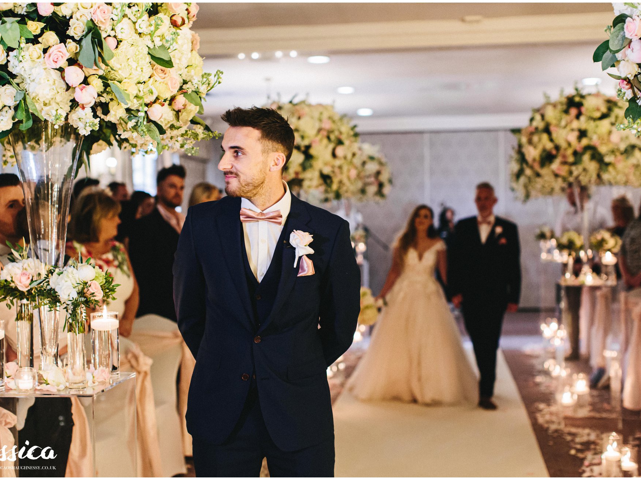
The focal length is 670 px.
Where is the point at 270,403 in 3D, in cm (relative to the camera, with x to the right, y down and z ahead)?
(-16, 51, 210)

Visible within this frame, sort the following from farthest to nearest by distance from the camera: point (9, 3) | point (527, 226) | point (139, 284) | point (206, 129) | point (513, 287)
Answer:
point (527, 226) > point (513, 287) > point (139, 284) > point (206, 129) > point (9, 3)

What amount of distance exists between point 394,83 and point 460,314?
4.50 metres

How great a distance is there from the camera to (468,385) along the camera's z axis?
5.72 meters

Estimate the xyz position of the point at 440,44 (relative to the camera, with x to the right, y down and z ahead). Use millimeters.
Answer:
(932, -1527, 5280)

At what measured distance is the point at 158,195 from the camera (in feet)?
15.3

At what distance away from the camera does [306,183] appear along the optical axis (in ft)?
15.0

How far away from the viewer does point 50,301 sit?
2.22m

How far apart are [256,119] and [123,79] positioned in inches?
17.0

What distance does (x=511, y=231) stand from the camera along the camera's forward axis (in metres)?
5.89

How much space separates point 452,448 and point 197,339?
2743 millimetres

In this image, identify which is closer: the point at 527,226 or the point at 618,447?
the point at 618,447

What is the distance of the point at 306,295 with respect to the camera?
212 centimetres

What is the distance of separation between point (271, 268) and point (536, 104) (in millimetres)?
9427

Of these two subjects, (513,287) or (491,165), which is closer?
(513,287)

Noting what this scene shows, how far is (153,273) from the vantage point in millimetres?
4262

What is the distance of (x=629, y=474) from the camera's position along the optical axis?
389 cm

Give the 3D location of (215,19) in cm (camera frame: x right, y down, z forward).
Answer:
(-80, -168, 512)

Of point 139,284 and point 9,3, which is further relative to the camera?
point 139,284

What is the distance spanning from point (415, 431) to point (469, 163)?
791 centimetres

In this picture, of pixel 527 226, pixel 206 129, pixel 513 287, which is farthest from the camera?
pixel 527 226

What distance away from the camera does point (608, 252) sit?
672 cm

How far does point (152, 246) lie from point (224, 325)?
7.39 feet
